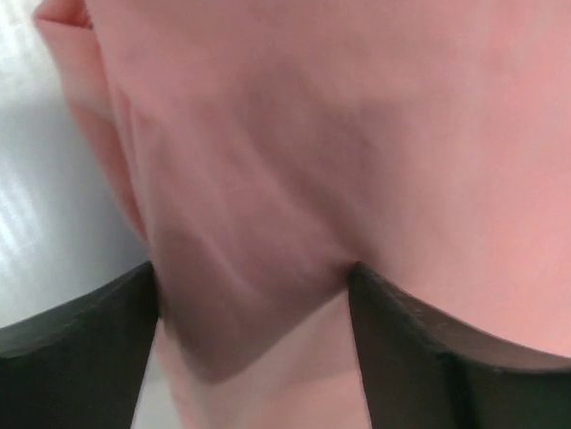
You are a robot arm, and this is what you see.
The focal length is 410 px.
Prompt: Estimate depth: the spot at pixel (297,240). (Unit: m)
Response: 0.134 m

Prompt: Please report the distance between the lens and the spot at pixel (219,20). (Unit: m)
Response: 0.104 m

Prompt: Which object, the spot at pixel (318,265) or the spot at pixel (308,27), has more distance to the camera?
Response: the spot at pixel (318,265)

